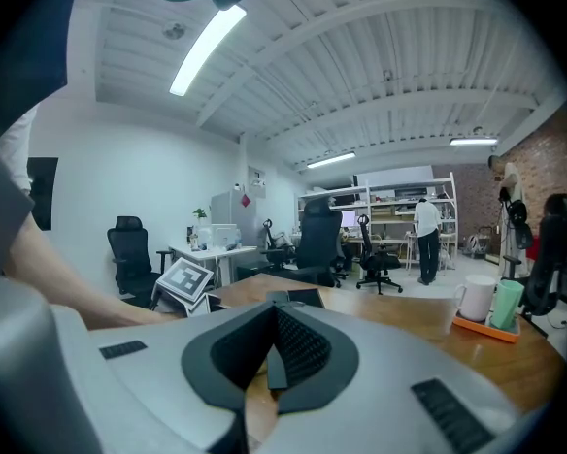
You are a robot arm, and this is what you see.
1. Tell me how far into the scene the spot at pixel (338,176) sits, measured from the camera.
about 408.8 cm
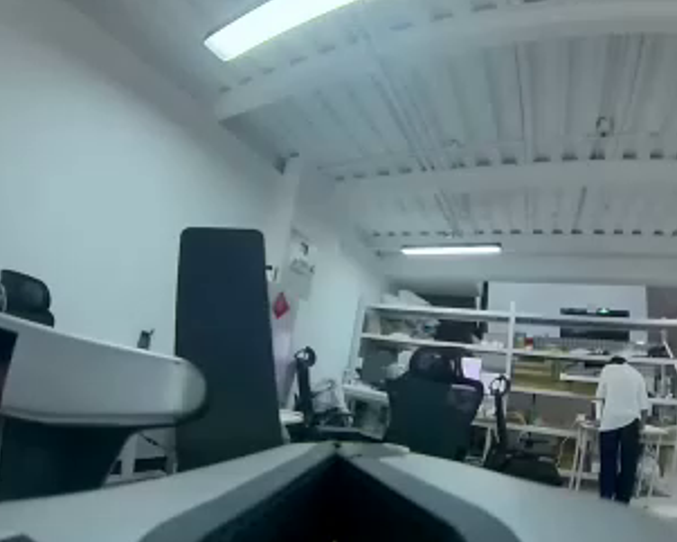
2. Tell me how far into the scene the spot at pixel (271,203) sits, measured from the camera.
about 313.9 cm
